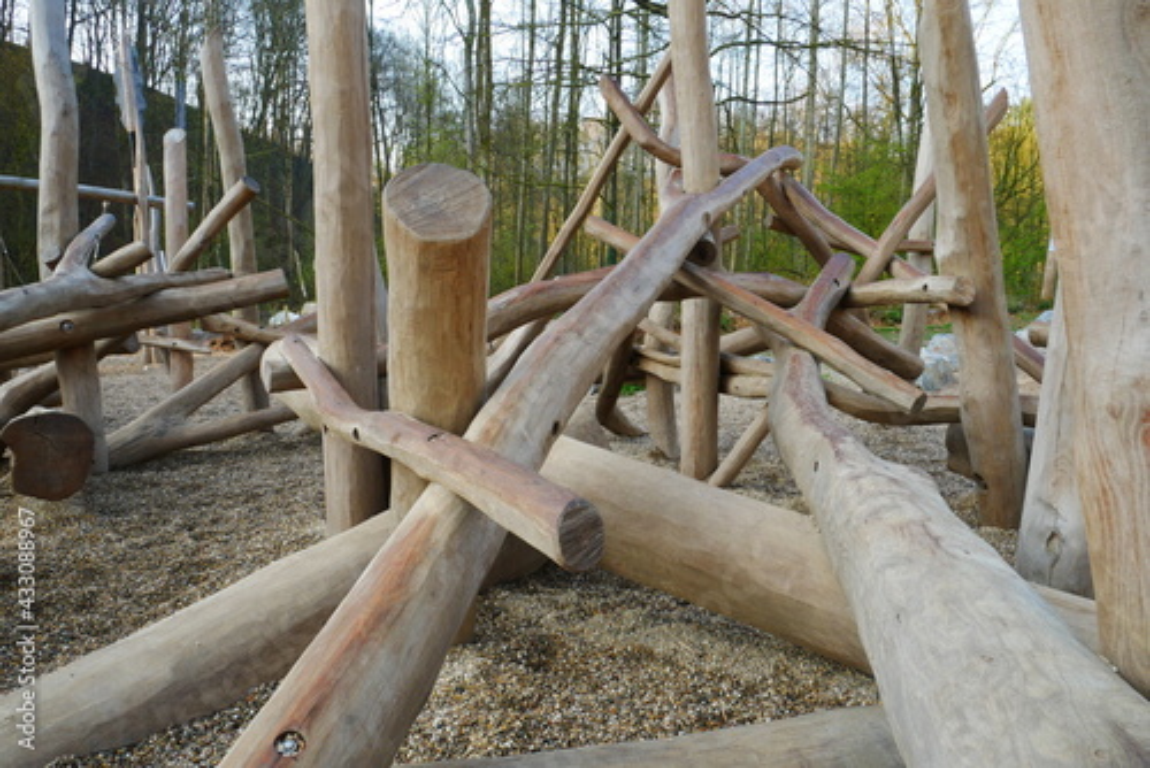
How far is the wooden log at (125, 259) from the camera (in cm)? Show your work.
Edge pixels: (95, 274), (148, 244)
Real span ~ 23.5 cm
Span in the image = sqrt((148 - 95)**2 + (274 - 244)**2) = 61 px
Focal length ~ 890 px
Depth = focal length * real span / span in the image = 890 * 23.5 / 61 = 342.9 cm
